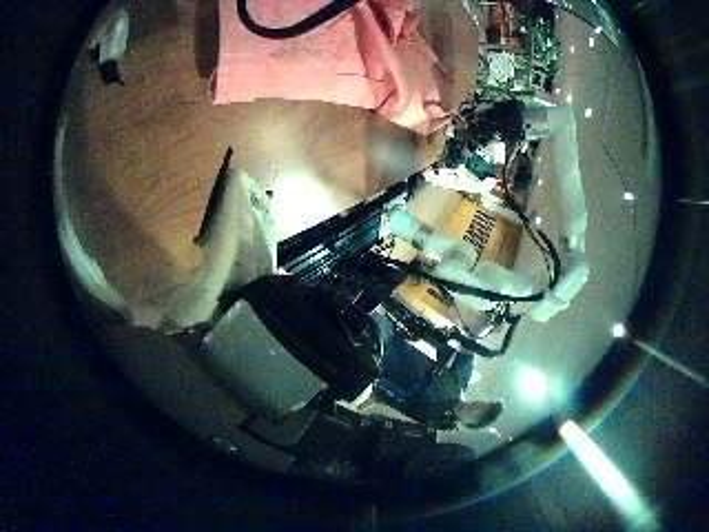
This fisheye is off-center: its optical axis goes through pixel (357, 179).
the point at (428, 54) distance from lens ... 31 cm
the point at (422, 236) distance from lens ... 49 cm
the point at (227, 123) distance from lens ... 14 cm
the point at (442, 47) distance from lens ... 34 cm
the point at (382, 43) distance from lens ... 21 cm
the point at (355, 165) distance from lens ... 30 cm
